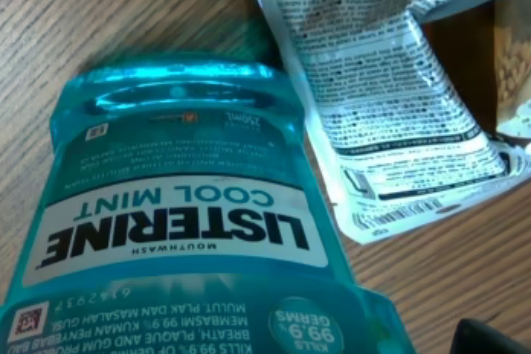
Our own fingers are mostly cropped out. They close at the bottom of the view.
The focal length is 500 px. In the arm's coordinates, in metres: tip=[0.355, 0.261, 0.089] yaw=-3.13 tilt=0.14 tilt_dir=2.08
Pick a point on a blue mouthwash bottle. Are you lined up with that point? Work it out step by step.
Blue mouthwash bottle: pixel (189, 322)
Spot straight below the gripper: (196, 110)
Error right in the picture ~ -0.004 m
Error up in the picture ~ 0.026 m (measured parallel to the ground, though from here the point appears below the landing spot)
Picture right, in the arm's axes = (cos(yaw), sin(yaw)) = (cos(-3.13), sin(-3.13)) = (-1.000, -0.012)
Picture up, in the arm's axes = (-sin(yaw), cos(yaw)) = (0.012, -1.000)
Move = error right * picture right + error up * picture up = -0.004 * (-1.000, -0.012) + 0.026 * (0.012, -1.000) = (0.004, -0.026) m
Goal = tip + move = (0.355, 0.261) + (0.004, -0.026) = (0.359, 0.235) m
Length of the move = sqrt(0.004**2 + (-0.026)**2) = 0.026 m
Lined up (within 0.02 m)? 0.026 >= 0.02, so no
